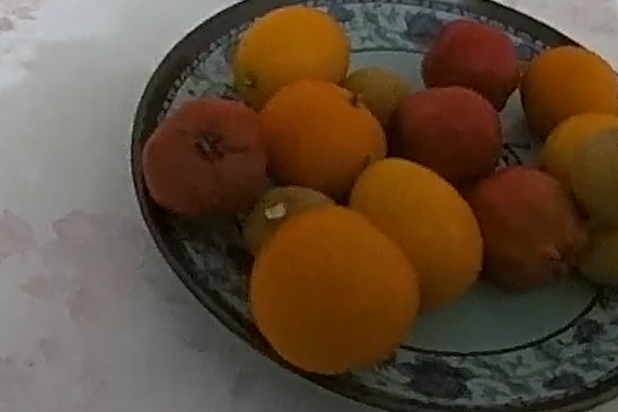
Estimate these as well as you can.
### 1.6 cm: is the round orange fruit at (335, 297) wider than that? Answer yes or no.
yes

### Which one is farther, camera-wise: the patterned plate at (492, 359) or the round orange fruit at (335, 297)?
The patterned plate sits farther back.

